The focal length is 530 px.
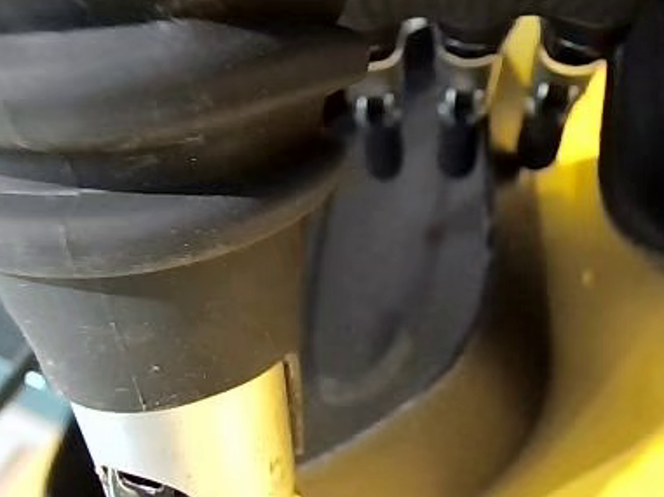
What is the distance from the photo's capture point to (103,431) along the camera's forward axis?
2.75 inches

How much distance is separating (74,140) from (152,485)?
1.91 inches

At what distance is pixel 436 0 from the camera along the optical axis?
3.02 inches

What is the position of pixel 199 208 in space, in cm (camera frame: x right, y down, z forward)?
(-1.3, -0.4, 5.3)

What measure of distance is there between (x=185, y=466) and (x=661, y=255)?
0.295ft

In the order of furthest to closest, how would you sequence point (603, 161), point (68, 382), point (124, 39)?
1. point (603, 161)
2. point (68, 382)
3. point (124, 39)

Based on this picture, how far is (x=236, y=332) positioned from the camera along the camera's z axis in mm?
64

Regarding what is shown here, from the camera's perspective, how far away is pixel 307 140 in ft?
0.203

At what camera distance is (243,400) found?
0.229 feet

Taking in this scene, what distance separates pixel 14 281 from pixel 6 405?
639mm

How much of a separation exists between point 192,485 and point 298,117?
2.01 inches

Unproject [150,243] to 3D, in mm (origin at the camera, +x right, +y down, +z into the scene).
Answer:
(-17, 0, 52)

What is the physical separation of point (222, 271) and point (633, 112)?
5.92 inches

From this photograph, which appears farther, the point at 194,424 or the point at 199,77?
the point at 194,424

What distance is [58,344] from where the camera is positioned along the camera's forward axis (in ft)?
0.207

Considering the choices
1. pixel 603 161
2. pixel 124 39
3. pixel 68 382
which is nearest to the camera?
pixel 124 39

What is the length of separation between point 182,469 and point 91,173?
42mm

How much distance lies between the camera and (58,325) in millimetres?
61

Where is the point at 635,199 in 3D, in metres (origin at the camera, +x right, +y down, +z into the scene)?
(0.082, -0.013, 0.134)

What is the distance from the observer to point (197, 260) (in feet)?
0.182

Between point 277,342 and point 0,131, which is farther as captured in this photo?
point 277,342

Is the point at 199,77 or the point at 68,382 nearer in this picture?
the point at 199,77

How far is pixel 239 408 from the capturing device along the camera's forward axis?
0.230ft
